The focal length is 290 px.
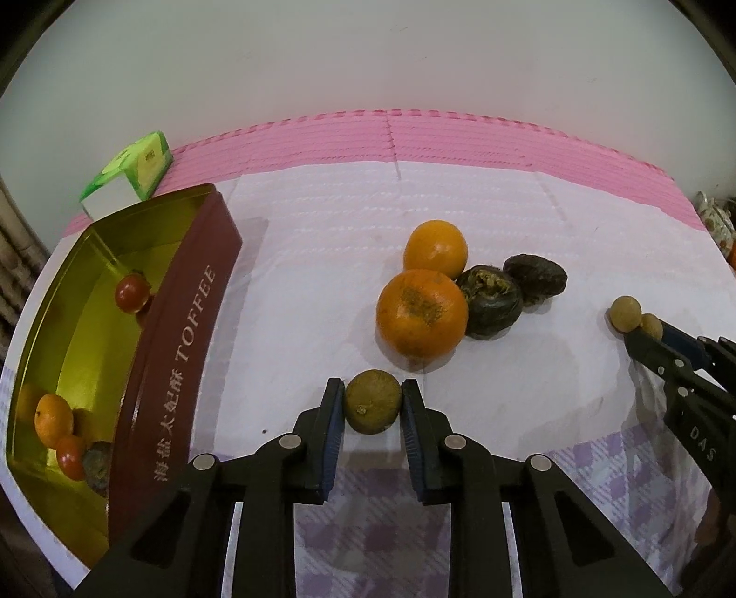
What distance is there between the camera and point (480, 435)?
0.374 feet

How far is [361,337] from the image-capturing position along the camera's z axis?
14.7 cm

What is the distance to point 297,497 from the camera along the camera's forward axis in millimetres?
63

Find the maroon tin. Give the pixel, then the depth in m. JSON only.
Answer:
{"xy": [176, 365], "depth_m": 0.116}

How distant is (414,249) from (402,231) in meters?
0.05

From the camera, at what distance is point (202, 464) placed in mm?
60

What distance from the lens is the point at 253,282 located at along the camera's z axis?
0.17 meters

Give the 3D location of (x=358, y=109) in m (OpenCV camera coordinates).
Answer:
(-0.014, -0.266, 0.339)

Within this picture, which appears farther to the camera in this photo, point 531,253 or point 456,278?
point 531,253

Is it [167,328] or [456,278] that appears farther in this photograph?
[456,278]

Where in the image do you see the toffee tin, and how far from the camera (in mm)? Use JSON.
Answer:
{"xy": [183, 323], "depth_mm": 126}

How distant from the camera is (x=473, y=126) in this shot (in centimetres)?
30.6

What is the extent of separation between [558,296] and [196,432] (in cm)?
22.7

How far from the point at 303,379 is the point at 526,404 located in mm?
113

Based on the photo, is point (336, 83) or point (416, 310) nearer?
point (416, 310)

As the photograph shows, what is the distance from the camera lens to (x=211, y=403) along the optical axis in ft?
0.42

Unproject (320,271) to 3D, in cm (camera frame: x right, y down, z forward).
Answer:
(-2.9, -1.7, 17.5)

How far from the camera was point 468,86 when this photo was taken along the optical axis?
299 mm

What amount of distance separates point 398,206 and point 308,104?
260 mm
